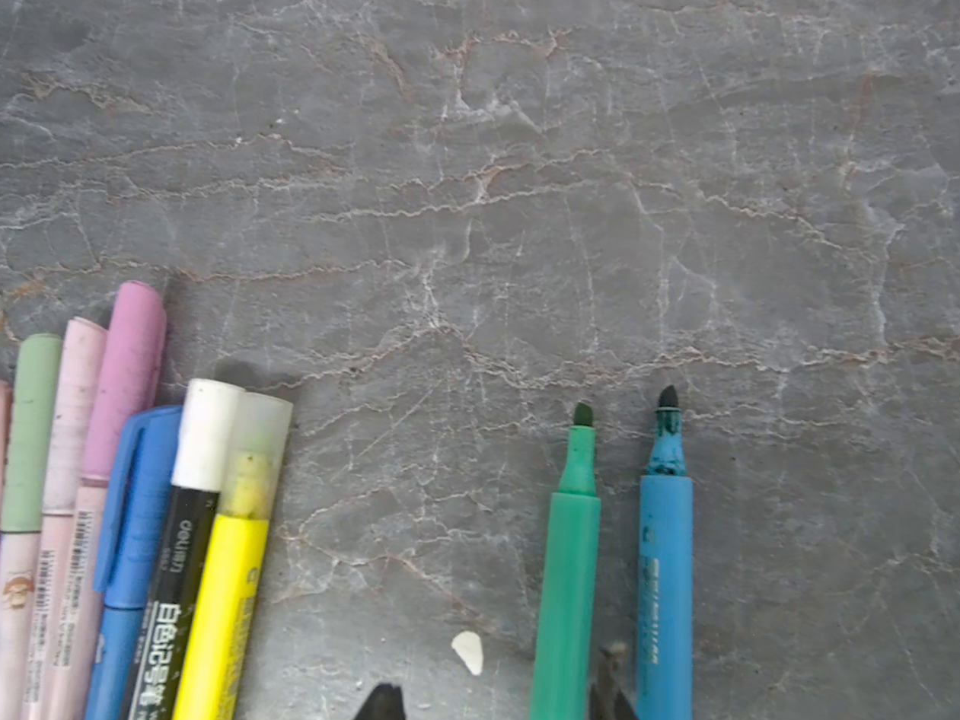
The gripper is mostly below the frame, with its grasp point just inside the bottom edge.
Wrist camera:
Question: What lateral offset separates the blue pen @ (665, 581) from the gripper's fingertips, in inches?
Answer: Right 2.0 inches.

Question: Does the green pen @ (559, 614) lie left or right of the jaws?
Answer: Right.

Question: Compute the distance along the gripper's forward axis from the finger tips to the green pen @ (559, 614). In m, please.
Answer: Approximately 0.045 meters.

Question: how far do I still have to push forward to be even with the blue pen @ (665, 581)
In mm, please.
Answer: Approximately 48 millimeters.

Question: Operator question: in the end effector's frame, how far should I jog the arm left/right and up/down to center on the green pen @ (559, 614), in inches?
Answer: Right 0.8 inches, down 0.9 inches.

